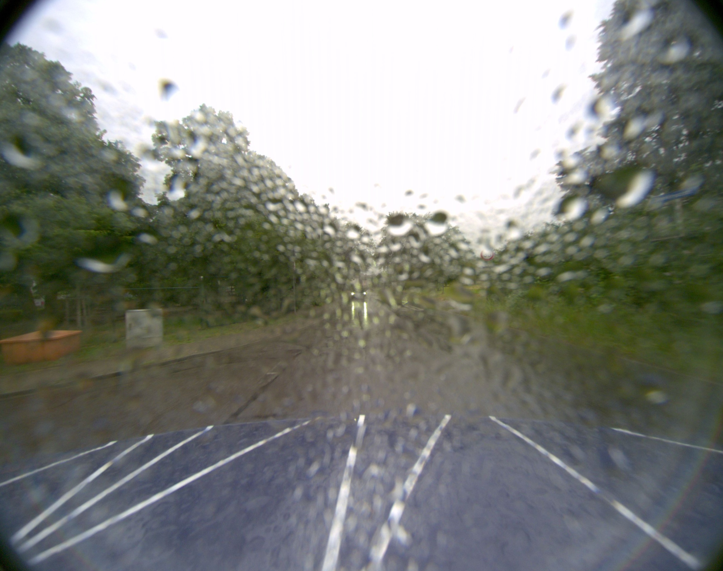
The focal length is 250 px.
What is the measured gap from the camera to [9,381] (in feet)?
20.4

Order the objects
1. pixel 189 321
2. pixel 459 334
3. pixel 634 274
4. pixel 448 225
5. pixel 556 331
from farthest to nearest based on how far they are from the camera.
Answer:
pixel 448 225
pixel 189 321
pixel 459 334
pixel 556 331
pixel 634 274

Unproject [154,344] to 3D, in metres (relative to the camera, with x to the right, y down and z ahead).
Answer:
(-6.24, 1.69, 7.60)

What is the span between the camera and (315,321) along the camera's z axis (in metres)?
11.7

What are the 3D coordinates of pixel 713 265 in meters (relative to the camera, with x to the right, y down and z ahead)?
(6.09, -0.39, 4.41)

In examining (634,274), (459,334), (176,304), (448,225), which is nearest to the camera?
(634,274)

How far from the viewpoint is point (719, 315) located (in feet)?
13.9

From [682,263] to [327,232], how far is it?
20.0m

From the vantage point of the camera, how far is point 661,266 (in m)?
4.80

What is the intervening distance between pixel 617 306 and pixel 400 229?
36196 mm

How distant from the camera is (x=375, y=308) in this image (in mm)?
16573

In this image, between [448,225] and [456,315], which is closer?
[456,315]

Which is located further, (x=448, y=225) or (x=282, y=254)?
(x=448, y=225)

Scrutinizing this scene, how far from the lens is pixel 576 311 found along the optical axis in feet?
24.1

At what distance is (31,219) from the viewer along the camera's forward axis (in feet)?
28.9

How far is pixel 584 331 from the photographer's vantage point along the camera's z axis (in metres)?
6.08

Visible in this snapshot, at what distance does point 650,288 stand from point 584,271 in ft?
8.92

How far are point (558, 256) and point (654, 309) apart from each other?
136 inches

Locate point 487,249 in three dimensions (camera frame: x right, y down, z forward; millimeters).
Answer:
(6775, -2127, 13818)

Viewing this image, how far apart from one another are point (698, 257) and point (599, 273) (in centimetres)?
322

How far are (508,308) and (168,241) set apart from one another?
724 inches

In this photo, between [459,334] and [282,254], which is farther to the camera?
[282,254]

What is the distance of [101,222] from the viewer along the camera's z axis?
922 centimetres
